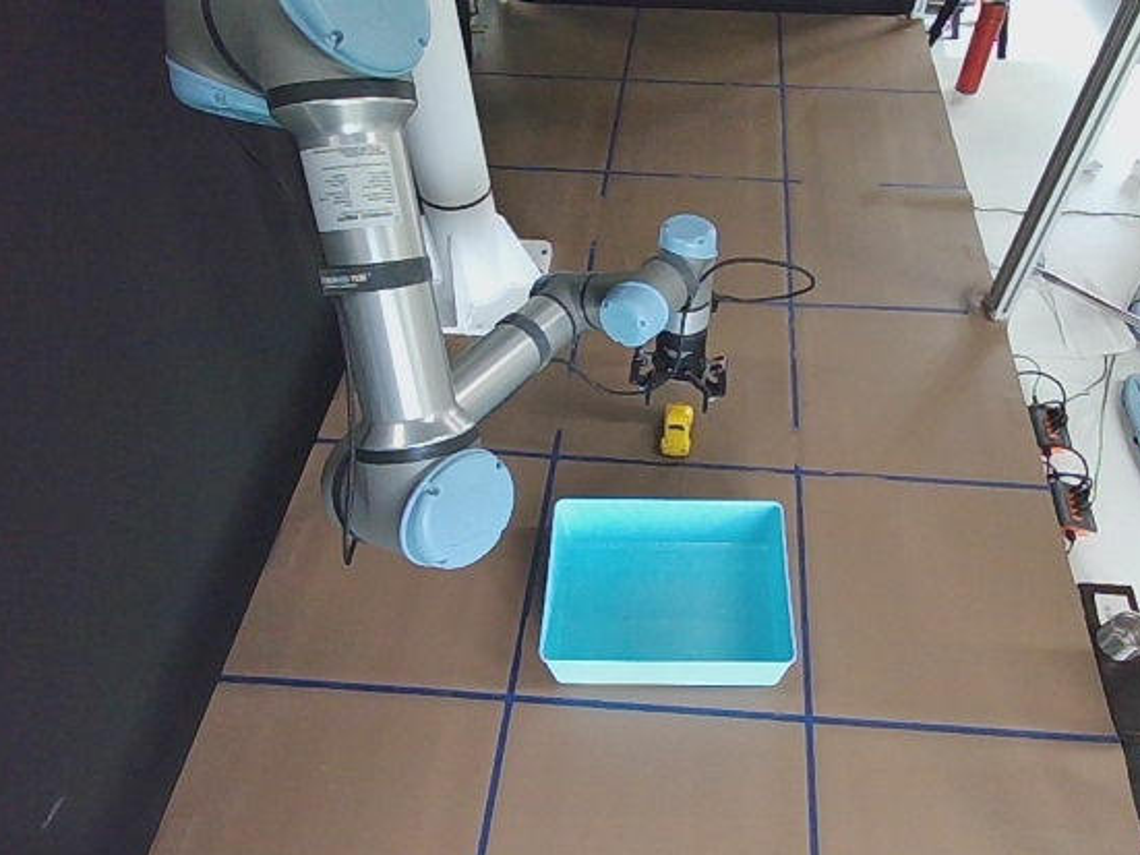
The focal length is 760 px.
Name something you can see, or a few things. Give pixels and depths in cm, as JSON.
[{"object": "grey aluminium frame post", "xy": [1124, 34], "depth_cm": 102.6}, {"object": "silver metal cylinder", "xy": [1128, 634], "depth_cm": 109.1}, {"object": "red fire extinguisher", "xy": [987, 32], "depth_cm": 195.6}]
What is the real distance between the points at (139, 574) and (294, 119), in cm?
68.4
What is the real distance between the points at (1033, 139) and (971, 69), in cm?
28.5
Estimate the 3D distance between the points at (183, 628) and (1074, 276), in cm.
181.2
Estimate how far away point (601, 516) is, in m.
1.11
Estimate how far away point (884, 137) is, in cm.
179.0
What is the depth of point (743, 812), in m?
0.94
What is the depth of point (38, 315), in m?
0.78
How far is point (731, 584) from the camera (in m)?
1.11
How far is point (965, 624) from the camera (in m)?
1.09
